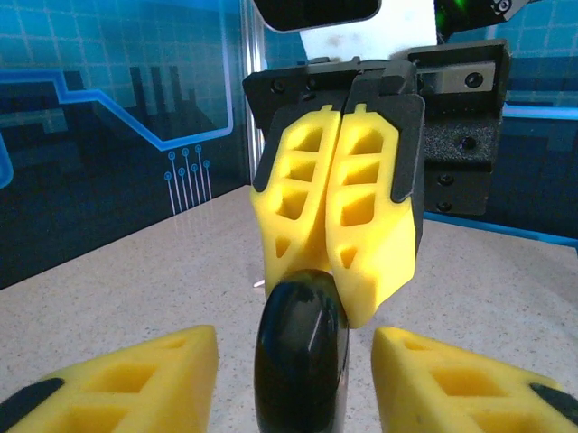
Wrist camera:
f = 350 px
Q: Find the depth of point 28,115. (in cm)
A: 49.9 centimeters from the camera.
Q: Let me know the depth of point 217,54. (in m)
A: Its depth is about 0.772 meters.
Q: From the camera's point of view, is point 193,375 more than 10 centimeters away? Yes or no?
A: No.
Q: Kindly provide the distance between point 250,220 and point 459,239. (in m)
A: Around 0.391 meters, point to point.
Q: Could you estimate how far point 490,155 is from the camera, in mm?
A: About 134 millimeters.
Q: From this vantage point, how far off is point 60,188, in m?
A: About 0.552 meters.
